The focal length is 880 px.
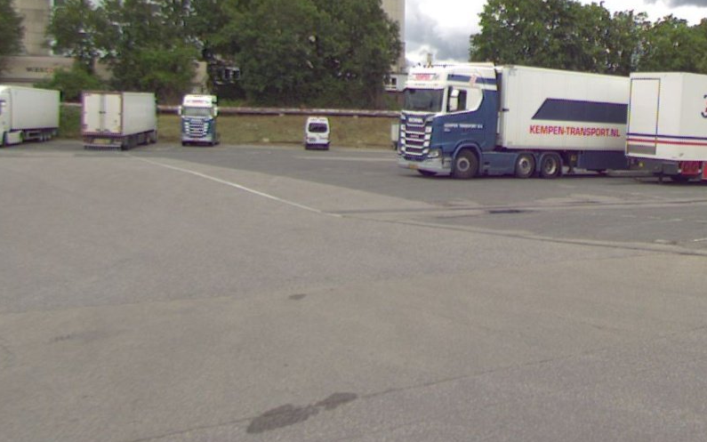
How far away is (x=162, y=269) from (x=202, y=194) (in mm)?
11224

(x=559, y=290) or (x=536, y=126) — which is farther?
(x=536, y=126)

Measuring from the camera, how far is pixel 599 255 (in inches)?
400

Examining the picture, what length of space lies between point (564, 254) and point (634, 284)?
71.6 inches

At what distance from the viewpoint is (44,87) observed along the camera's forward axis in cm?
7349

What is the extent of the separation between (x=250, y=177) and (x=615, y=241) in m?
15.4

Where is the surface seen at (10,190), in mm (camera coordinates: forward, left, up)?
(20080, 7182, 666)

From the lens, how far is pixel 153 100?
75591 millimetres

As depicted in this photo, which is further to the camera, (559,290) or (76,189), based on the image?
(76,189)

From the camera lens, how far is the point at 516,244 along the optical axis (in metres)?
11.3

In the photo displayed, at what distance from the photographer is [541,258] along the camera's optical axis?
9.87 m

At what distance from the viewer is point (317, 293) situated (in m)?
7.96

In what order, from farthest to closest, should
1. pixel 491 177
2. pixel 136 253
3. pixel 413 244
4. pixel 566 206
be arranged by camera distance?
pixel 491 177 → pixel 566 206 → pixel 413 244 → pixel 136 253

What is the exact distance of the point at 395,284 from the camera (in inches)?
328

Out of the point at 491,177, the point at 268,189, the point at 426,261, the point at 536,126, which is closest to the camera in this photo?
the point at 426,261

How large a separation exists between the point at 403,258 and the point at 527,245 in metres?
1.99

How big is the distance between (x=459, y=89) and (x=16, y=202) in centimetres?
1535

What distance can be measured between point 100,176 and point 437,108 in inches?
429

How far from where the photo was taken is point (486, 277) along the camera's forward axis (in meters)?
8.75

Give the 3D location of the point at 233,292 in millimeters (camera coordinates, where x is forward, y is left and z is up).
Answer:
(8047, 1022, -591)

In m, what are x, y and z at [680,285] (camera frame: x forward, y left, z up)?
(8.34, -3.19, -0.63)

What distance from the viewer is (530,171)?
31.8m

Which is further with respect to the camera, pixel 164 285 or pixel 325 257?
pixel 325 257
